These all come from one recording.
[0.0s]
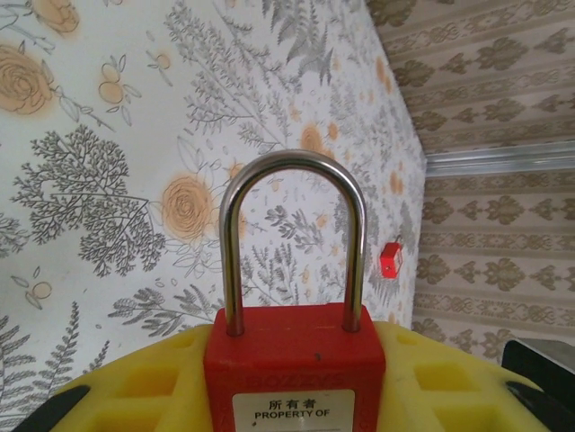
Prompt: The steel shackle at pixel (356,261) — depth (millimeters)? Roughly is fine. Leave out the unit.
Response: 81

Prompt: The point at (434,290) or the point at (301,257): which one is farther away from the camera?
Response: point at (434,290)

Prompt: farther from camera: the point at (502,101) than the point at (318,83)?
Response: Yes.

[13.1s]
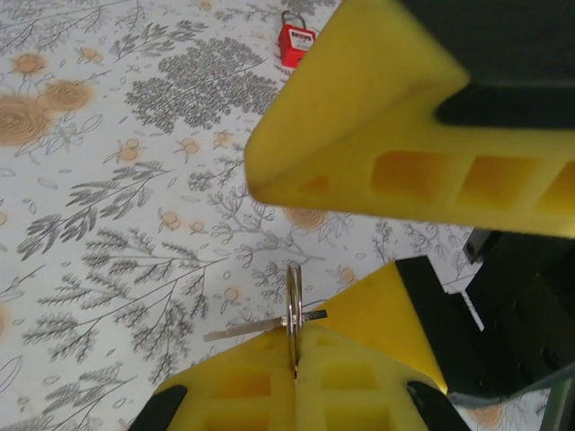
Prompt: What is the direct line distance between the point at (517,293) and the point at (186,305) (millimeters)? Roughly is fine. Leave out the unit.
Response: 182

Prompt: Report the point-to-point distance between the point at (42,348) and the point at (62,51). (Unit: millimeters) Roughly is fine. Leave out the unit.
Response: 232

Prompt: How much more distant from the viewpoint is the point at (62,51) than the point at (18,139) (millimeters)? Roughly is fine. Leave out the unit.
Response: 46

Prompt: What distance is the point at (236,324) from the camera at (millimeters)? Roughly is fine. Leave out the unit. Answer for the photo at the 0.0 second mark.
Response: 81

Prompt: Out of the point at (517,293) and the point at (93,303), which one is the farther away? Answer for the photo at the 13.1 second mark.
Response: point at (93,303)

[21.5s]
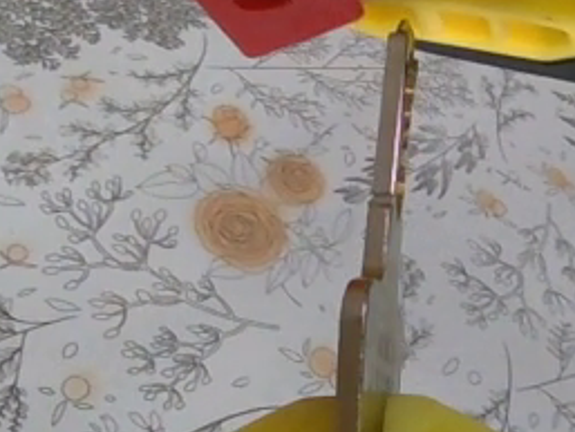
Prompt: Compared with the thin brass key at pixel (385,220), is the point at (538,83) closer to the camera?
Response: No.

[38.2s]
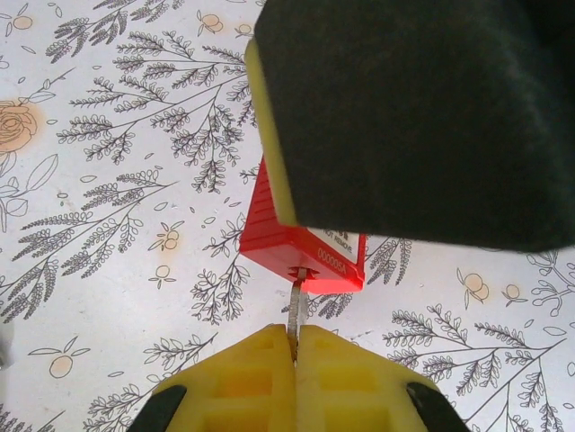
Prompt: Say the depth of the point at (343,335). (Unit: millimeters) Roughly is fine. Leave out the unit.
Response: 154

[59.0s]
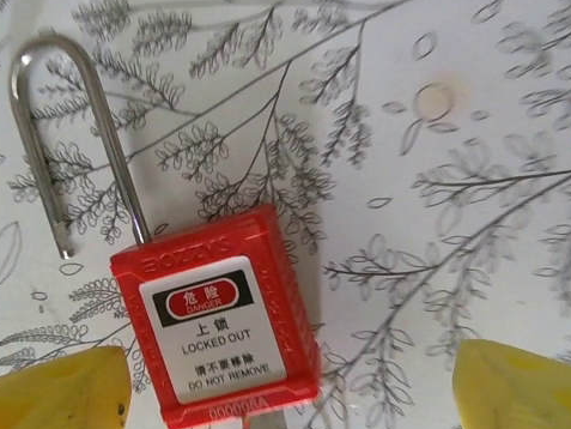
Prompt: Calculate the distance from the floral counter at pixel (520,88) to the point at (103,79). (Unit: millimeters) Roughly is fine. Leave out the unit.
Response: 106

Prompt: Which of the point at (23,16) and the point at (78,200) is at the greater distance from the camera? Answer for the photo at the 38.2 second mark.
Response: point at (23,16)

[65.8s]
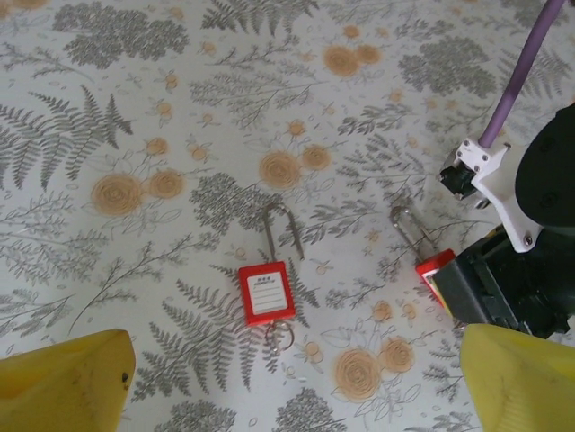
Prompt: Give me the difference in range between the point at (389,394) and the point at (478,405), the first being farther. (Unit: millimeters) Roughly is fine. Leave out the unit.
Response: 200

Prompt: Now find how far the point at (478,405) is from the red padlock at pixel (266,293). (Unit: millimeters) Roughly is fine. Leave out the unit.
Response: 199

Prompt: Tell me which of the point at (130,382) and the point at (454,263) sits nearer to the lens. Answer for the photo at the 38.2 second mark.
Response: point at (130,382)

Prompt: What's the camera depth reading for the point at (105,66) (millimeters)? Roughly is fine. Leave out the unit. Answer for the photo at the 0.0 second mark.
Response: 178

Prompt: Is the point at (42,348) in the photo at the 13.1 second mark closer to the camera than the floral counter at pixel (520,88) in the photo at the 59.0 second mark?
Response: No.

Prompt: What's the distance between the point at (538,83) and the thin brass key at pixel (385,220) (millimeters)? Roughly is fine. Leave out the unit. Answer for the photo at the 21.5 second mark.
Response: 453

